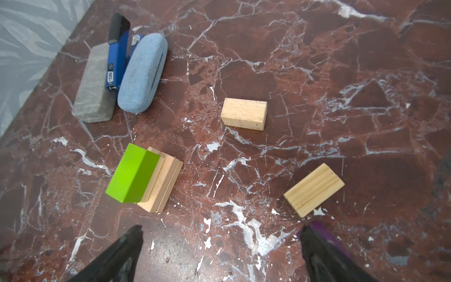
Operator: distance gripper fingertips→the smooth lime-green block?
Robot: about 0.134 m
